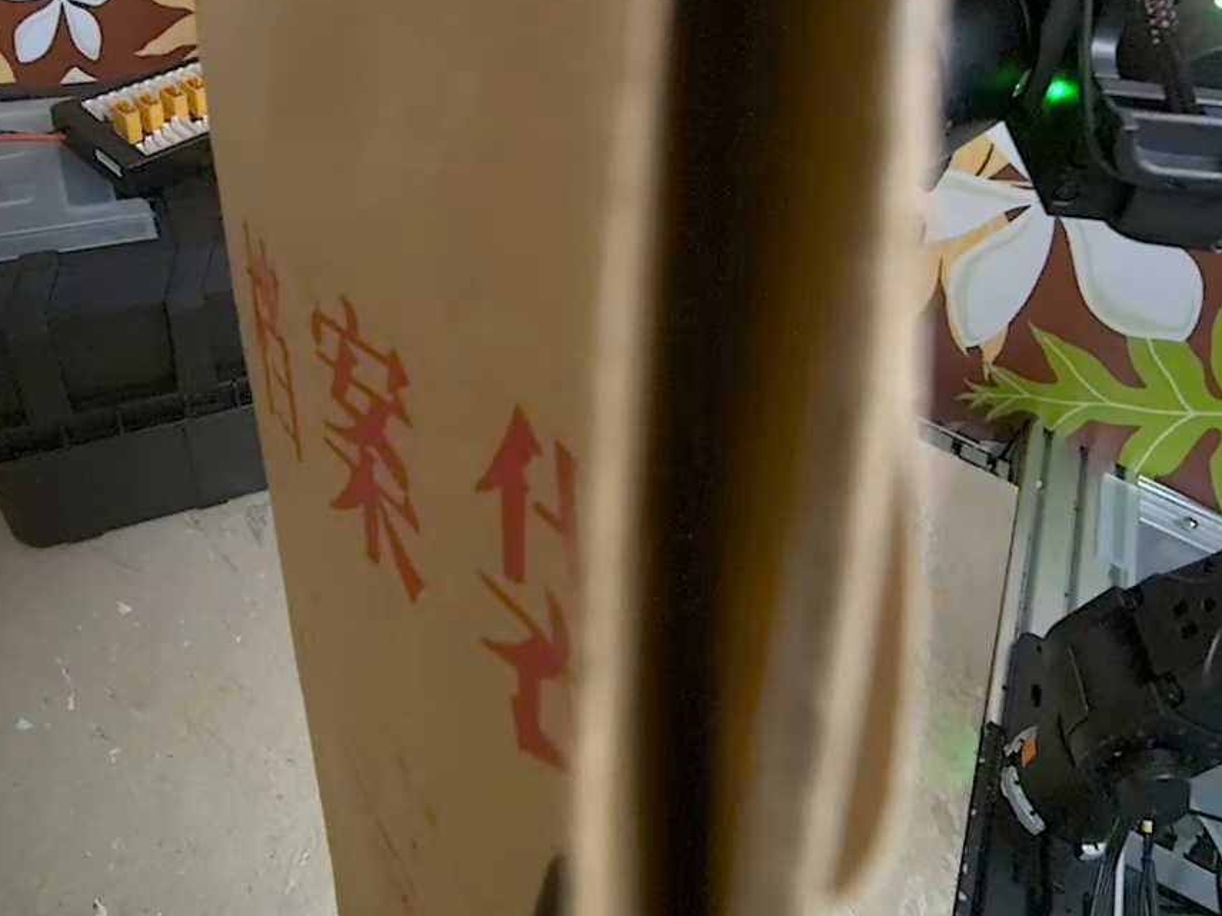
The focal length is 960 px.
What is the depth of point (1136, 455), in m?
0.769
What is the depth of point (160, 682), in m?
0.519
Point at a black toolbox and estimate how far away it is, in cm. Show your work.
Location: (82, 317)
Endpoints: (52, 146), (111, 528)
Size in the image = sqrt((111 - 52)^2 + (528 - 146)^2) = 387 px
True size ≈ 20.1 cm
Depth = focal length * true size / size in the image = 960 * 20.1 / 387 = 49.9 cm
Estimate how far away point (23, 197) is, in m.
0.483
